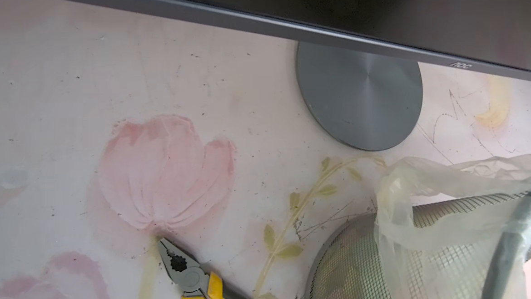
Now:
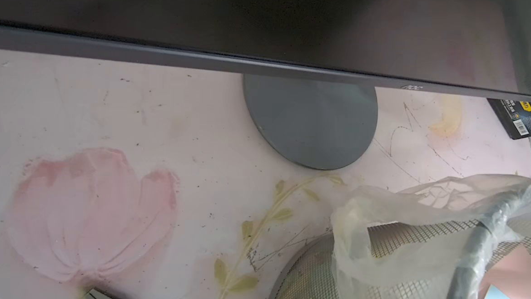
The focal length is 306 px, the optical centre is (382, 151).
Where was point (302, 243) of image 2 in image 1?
[344, 219]
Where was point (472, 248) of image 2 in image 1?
[520, 215]
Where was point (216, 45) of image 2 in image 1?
[278, 10]
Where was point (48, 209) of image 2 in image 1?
[130, 165]
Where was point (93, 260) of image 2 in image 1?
[163, 213]
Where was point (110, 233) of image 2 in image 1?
[178, 191]
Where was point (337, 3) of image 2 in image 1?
out of view
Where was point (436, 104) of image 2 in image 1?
[483, 93]
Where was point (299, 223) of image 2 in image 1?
[342, 199]
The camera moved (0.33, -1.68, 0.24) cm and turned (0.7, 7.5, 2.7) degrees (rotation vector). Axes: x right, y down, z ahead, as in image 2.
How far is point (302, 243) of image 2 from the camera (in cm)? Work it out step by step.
In image 1: (344, 219)
Lens distortion: small, but non-square pixels can throw off triangulation
Estimated depth ≈ 37.0 cm
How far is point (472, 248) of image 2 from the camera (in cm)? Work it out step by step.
In image 1: (520, 215)
Lens distortion: small, but non-square pixels can throw off triangulation
Estimated depth ≈ 15.3 cm
